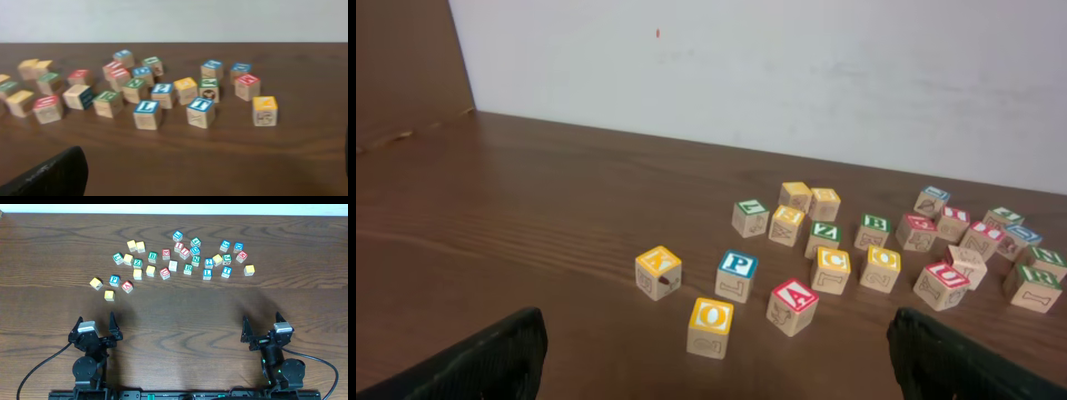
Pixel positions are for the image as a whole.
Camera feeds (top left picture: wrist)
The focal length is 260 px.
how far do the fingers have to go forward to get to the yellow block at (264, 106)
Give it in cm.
23 cm
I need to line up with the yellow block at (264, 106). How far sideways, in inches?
3 in right
